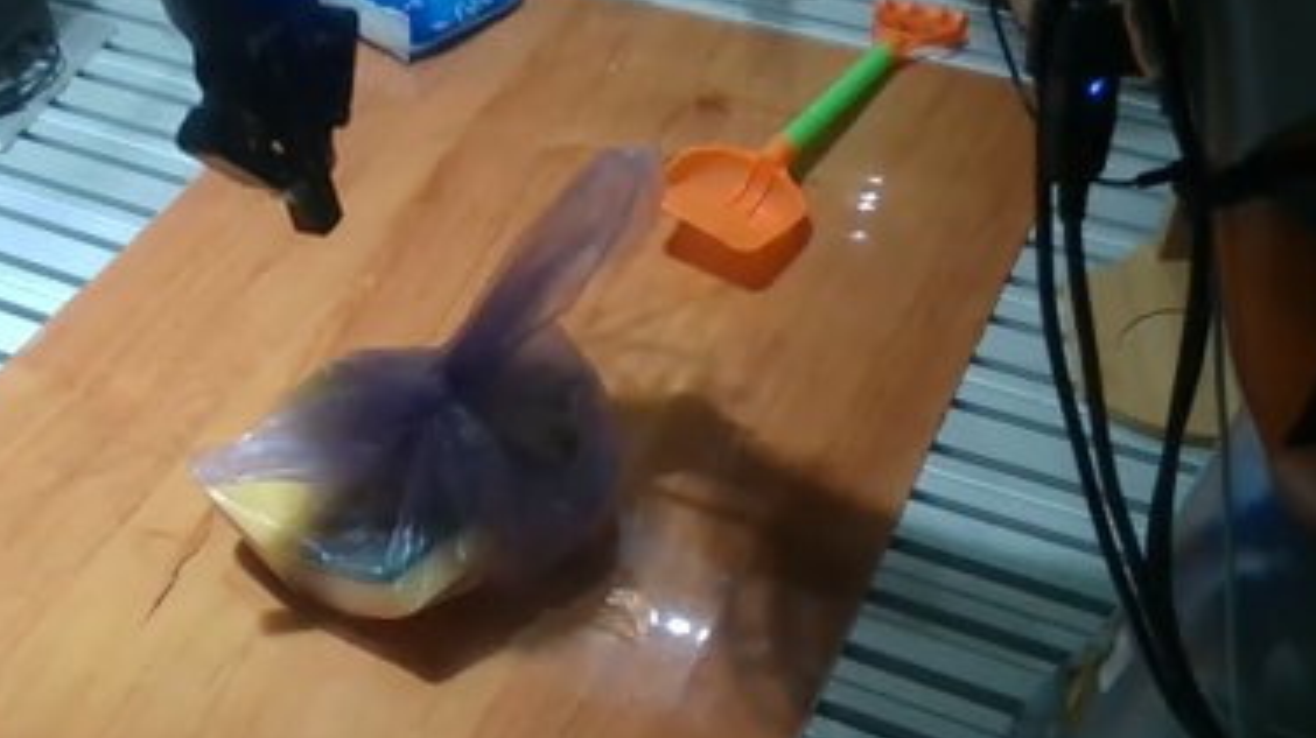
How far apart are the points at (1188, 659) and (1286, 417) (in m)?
0.192
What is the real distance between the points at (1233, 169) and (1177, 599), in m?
0.238
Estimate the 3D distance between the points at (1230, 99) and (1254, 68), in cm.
1.3
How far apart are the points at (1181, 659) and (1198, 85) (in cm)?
26.7
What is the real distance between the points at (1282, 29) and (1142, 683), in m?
0.315
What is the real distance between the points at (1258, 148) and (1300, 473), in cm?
10.5
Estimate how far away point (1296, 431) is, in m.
0.514
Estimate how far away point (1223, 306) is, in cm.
52.3
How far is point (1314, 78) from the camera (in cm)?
47.8
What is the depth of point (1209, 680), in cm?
67.4
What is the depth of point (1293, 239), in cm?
49.5
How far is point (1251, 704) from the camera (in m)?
0.664
